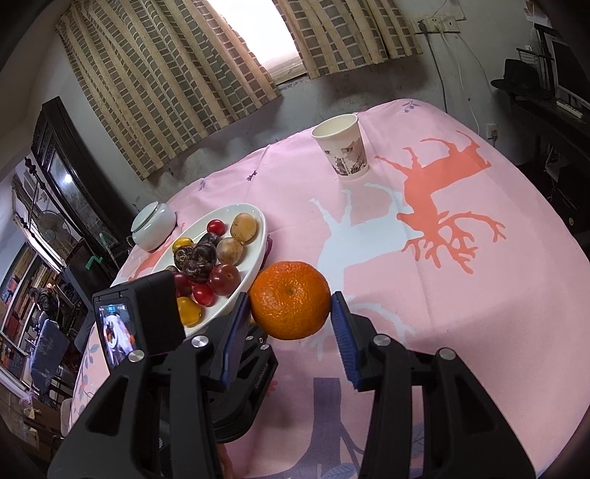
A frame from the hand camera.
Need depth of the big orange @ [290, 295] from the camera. Roughly 11.2 centimeters
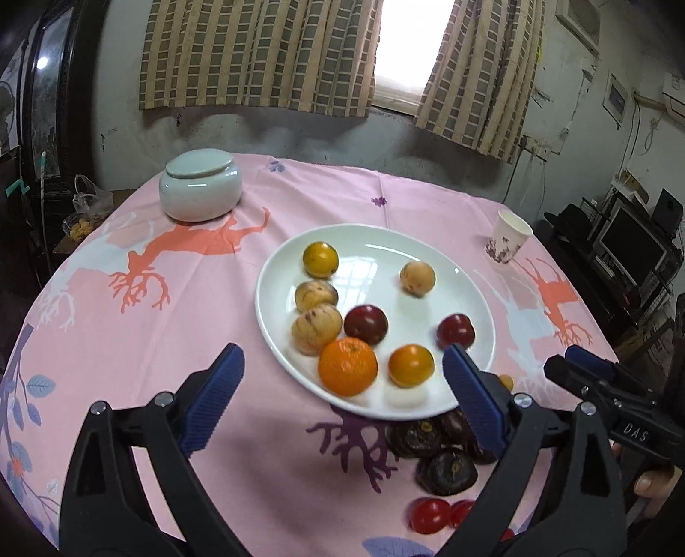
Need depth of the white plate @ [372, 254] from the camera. Roughly 34.4 centimeters
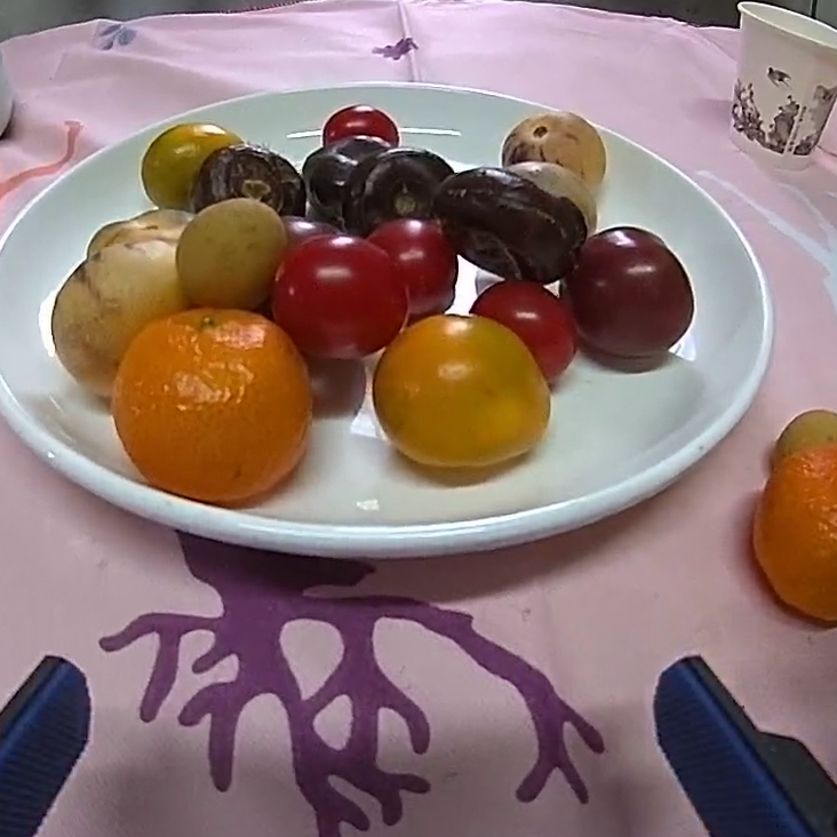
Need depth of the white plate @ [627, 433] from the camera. Roughly 18.3 centimeters
